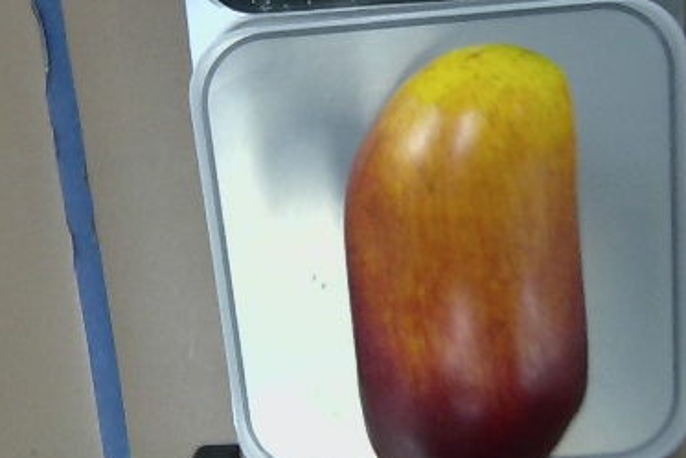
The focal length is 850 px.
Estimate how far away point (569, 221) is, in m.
0.208
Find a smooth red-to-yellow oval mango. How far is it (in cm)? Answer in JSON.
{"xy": [436, 251], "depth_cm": 19.4}
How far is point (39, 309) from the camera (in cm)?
29.6
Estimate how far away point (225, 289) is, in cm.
25.7
